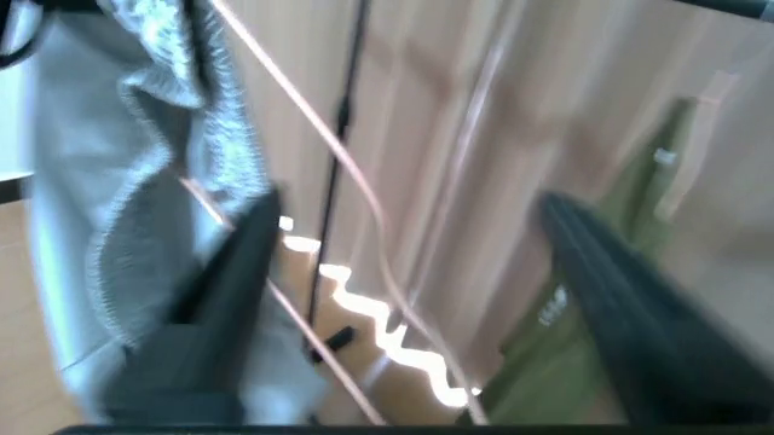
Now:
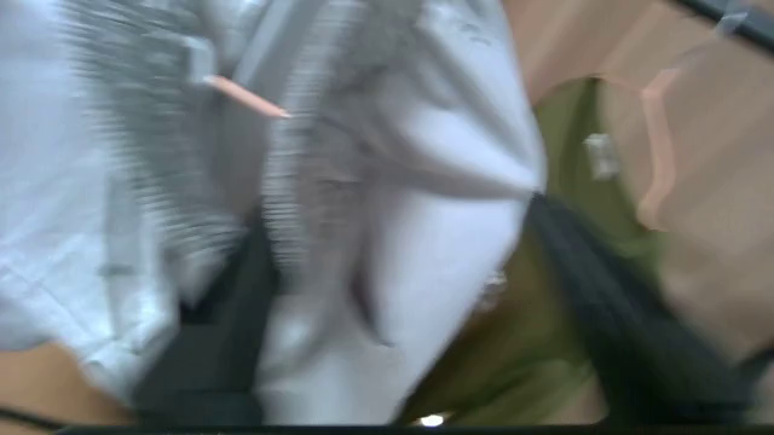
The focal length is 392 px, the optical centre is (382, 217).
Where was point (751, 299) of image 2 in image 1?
out of view
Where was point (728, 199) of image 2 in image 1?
out of view
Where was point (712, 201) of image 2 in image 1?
out of view
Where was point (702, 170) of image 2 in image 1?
out of view
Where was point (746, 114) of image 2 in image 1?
out of view
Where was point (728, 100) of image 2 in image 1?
out of view
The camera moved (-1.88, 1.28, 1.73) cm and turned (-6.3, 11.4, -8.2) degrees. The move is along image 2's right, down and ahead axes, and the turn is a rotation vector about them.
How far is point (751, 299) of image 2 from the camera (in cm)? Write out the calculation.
Match in image 1: out of view, so can't triangulate
Estimated depth ≈ 59.8 cm
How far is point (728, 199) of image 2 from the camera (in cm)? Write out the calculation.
Match in image 1: out of view, so can't triangulate
Estimated depth ≈ 54.8 cm
